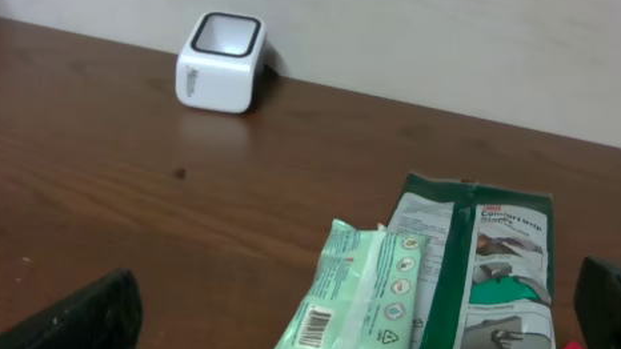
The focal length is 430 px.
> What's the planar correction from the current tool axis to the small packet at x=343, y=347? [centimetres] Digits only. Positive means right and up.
[-0.4, -13.6]
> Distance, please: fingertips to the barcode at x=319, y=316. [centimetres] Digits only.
18.6
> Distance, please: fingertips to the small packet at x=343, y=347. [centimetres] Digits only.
17.1
